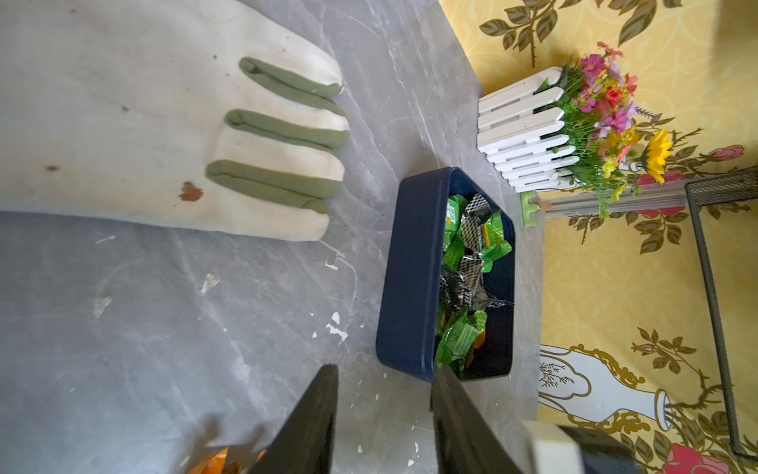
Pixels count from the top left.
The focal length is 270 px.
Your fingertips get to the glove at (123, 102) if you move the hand 12.3 cm to the left, 8.2 cm up and 7.6 cm forward.
